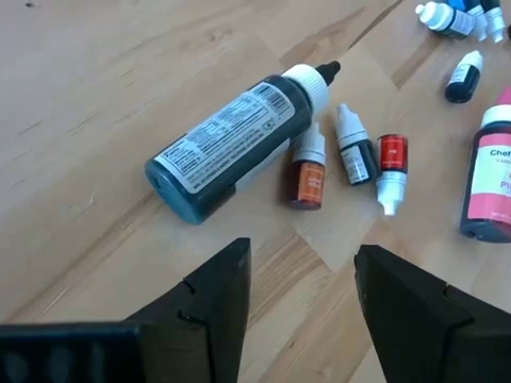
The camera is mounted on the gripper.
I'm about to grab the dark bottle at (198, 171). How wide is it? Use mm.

~33 mm

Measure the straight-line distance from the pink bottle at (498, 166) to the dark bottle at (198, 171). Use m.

~0.206 m

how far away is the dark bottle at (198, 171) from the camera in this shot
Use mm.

~147 mm

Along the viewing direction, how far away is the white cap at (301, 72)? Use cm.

~18.2 cm

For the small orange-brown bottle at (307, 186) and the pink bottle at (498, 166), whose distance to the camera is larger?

the pink bottle

